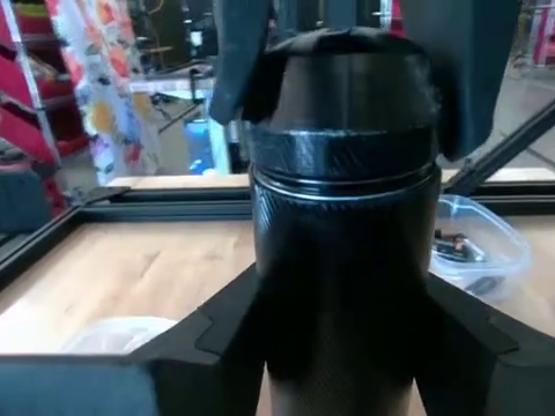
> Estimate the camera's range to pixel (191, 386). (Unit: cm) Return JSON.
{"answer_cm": 4.7}
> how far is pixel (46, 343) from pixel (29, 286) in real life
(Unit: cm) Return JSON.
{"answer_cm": 11.6}
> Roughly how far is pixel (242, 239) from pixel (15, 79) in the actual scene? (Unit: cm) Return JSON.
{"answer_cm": 240.2}
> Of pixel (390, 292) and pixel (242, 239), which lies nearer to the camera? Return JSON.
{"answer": "pixel (390, 292)"}
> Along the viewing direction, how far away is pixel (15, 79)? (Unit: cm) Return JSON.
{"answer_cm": 222.4}
